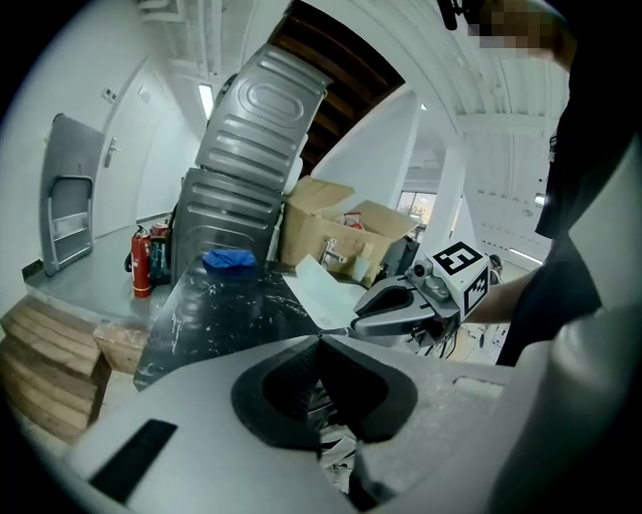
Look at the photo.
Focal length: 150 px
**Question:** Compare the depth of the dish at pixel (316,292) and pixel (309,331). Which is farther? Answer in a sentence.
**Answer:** Seen from the camera, of the dish at pixel (316,292) and pixel (309,331) the further one is pixel (309,331).

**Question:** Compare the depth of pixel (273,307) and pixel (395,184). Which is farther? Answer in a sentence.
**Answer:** Seen from the camera, of pixel (273,307) and pixel (395,184) the further one is pixel (395,184).

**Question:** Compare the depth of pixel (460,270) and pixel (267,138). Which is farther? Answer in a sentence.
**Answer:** Seen from the camera, of pixel (460,270) and pixel (267,138) the further one is pixel (267,138).

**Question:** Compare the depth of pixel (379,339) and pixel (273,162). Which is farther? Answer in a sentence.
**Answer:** Seen from the camera, of pixel (379,339) and pixel (273,162) the further one is pixel (273,162).

